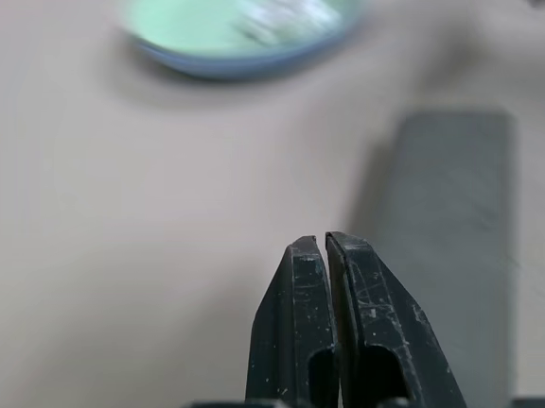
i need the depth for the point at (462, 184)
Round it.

15 centimetres

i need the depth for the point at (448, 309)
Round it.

12 centimetres

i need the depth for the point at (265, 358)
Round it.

6 centimetres

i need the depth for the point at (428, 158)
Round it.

16 centimetres

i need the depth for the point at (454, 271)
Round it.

12 centimetres

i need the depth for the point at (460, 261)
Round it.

12 centimetres

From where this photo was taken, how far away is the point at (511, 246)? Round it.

16 centimetres

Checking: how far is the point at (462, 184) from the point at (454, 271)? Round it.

5 centimetres

